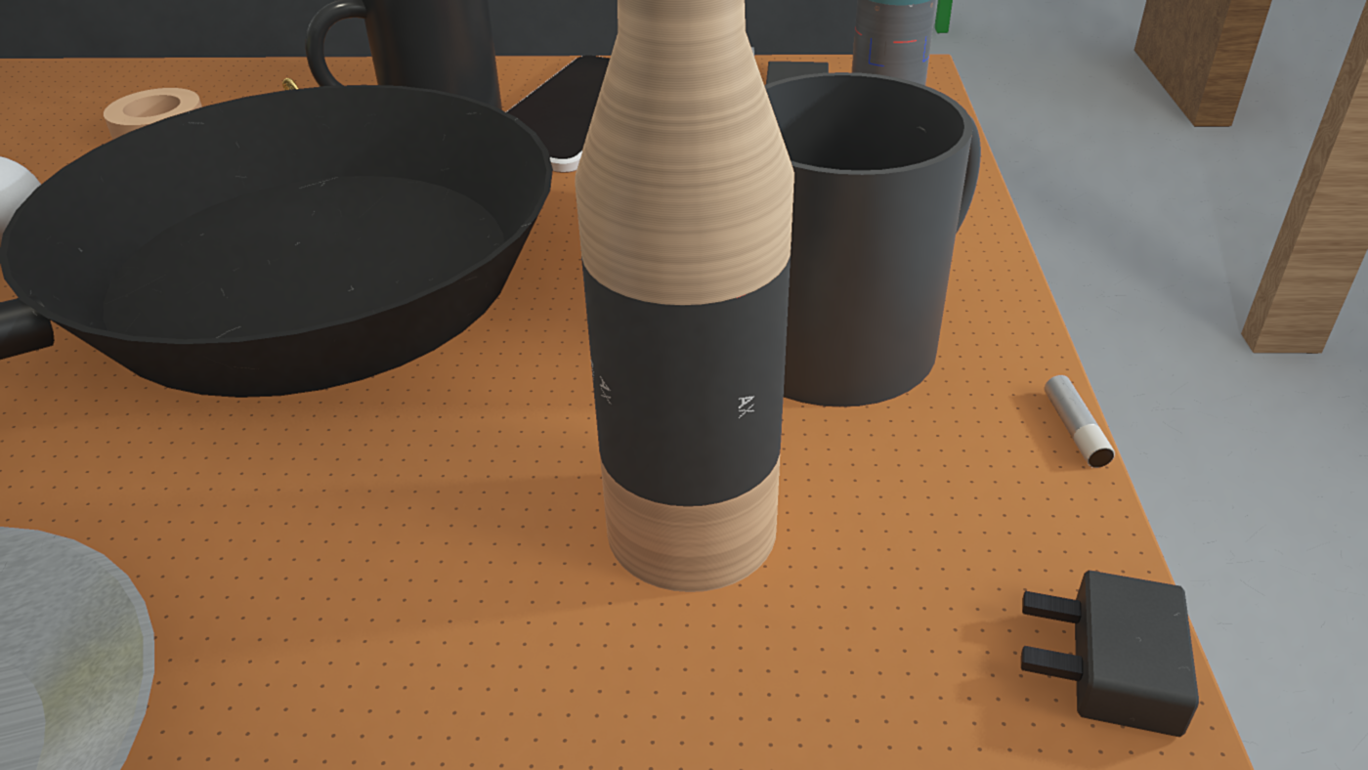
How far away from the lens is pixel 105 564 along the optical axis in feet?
1.105

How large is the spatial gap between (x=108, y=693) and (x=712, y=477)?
18.6 centimetres

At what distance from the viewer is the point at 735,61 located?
260mm

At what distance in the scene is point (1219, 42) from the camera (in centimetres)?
220.5

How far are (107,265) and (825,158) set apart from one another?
1.121 ft

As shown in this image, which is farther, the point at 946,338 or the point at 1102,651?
the point at 946,338

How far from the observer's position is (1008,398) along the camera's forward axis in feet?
1.410

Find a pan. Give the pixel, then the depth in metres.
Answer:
[277, 237], 0.533 metres

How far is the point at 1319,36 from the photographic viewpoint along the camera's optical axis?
8.941 feet

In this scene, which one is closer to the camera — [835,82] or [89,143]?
[835,82]

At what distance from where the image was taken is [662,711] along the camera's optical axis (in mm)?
317

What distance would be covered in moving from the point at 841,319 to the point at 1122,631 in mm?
148

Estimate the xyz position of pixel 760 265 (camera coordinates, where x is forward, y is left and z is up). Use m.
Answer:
(0.284, -0.020, 0.032)

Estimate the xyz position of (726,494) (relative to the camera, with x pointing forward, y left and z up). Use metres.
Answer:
(0.329, -0.013, -0.034)

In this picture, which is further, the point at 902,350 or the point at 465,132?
the point at 465,132

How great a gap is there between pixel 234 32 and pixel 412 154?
1.578ft

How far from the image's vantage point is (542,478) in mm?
398

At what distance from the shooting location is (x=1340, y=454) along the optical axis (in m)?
1.494

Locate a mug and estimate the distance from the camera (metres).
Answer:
(417,45), 0.592 metres
